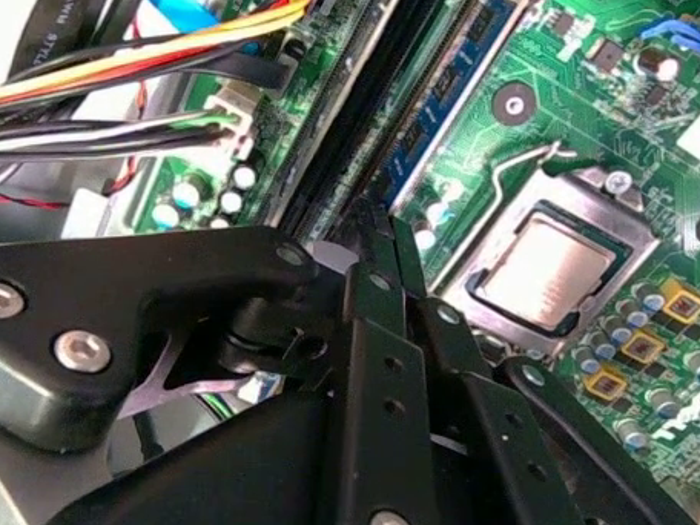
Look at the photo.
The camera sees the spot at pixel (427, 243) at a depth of 7.5 inches.
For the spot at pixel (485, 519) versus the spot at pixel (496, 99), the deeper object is the spot at pixel (496, 99).
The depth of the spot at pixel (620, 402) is 8.6 inches.
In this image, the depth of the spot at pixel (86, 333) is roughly 3.0 inches.
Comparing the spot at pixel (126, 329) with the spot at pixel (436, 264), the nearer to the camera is the spot at pixel (126, 329).
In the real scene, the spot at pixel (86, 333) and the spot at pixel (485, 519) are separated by 2.3 inches, point to point.
